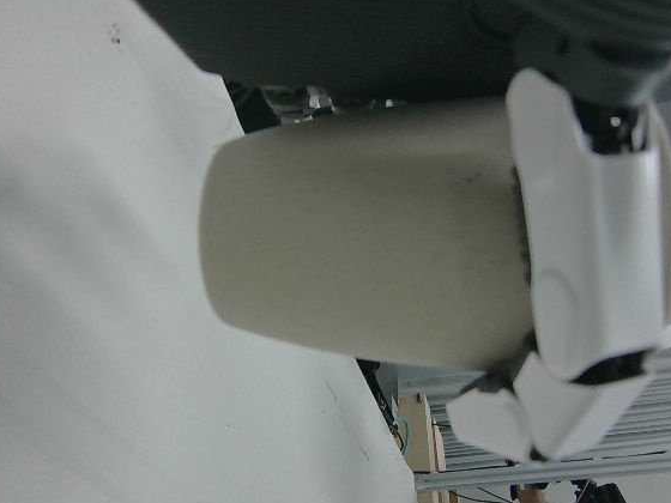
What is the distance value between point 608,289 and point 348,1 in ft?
0.175

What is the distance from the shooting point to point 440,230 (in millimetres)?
102

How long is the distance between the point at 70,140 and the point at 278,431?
1.153ft

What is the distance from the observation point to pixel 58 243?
1.017 feet

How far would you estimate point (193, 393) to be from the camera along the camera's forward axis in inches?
16.56

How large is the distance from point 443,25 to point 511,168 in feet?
0.099

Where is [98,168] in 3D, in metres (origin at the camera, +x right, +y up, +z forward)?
(-0.150, 0.053, 0.356)

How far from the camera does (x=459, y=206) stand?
0.101 metres

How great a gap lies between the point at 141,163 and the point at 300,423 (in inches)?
13.93

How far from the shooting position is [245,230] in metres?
0.120

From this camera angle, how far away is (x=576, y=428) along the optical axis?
0.292 ft

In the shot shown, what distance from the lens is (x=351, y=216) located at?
0.109 m

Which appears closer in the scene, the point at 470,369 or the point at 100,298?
the point at 470,369

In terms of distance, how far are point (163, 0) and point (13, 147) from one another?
25.5 cm

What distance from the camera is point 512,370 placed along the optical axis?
0.104 m

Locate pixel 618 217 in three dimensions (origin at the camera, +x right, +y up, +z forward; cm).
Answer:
(3.8, 0.5, 7.3)

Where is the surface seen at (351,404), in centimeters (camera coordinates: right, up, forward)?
(2.5, -23.4, 85.3)

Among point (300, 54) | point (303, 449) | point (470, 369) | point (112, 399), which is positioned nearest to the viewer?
point (300, 54)

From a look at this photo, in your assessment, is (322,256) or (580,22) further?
(322,256)

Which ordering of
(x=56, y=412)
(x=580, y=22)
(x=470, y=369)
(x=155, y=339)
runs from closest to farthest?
(x=580, y=22) → (x=470, y=369) → (x=56, y=412) → (x=155, y=339)

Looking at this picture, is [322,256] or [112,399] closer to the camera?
[322,256]

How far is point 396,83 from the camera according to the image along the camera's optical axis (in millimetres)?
95

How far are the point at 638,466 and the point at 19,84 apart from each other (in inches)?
50.54
